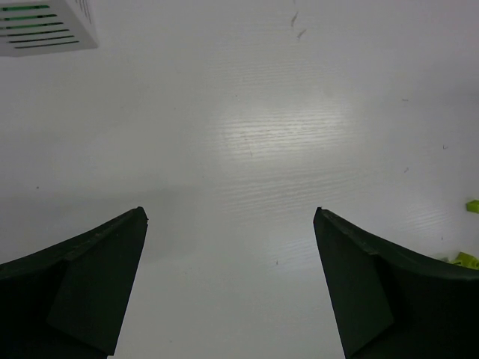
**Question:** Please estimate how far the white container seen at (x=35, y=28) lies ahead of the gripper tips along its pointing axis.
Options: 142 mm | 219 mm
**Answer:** 142 mm

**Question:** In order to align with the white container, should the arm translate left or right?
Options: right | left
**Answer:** left

